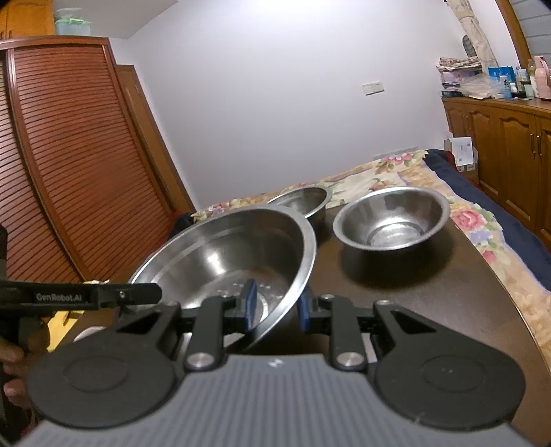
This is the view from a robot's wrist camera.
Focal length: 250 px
1. depth of the surface at x=403, y=135 relative to the surface at x=91, y=265, how much more
Report lengths in meters.
0.98 m
2. depth of the surface at x=148, y=213
Report lengths in meters.
1.24 m
3. What's the as-the-crow-flies distance from the surface at x=160, y=39 to the surface at x=403, y=135? Report lengths in meters.
2.35 m
4. Estimate depth: the surface at x=267, y=75. Report lengths in meters.
1.78 m
5. camera to the surface at x=367, y=100 distance pls
Report lengths in meters.
1.74 m
6. Checking: how far is the surface at x=102, y=274 from my camera right now? Report lengths in meters.
0.88 m
